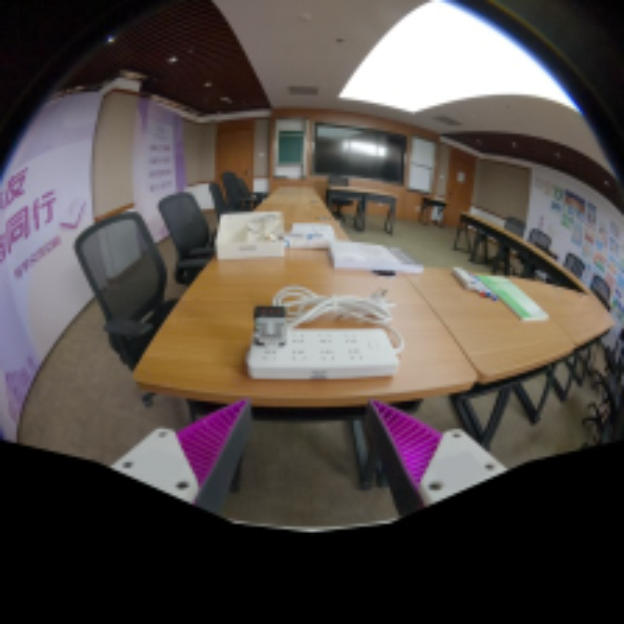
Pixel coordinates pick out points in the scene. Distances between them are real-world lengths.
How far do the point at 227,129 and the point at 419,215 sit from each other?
5.341 m

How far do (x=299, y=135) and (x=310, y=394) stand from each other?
5797 mm

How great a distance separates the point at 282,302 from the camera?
0.476m

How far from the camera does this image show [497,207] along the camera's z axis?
4640 millimetres

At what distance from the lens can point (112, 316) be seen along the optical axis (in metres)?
0.708

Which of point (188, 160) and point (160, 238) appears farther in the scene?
point (188, 160)

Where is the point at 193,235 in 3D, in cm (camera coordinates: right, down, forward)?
(-77.6, -49.5, 140.7)

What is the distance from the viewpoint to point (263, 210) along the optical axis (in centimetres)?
147.1

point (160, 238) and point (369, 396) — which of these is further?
point (160, 238)

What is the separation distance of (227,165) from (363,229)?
3.622 m

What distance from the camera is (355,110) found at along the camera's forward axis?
3.917 metres

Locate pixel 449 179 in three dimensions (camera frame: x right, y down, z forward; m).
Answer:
(3.809, -3.640, 5.211)

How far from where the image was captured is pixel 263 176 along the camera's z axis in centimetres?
502.6

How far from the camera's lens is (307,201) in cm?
185.9

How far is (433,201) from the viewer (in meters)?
5.254

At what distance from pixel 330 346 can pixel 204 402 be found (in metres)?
0.229

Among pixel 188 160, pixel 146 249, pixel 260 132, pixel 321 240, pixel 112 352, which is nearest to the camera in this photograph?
pixel 321 240

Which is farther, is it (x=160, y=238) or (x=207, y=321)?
(x=160, y=238)

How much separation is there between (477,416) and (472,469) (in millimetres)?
1430

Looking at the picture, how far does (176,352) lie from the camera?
36.6cm

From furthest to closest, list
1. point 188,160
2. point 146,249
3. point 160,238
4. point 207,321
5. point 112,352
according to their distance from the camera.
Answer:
point 188,160, point 160,238, point 112,352, point 146,249, point 207,321

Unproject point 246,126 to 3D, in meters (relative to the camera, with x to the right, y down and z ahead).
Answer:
(-1.529, -4.281, 4.280)

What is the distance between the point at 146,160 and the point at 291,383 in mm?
3879
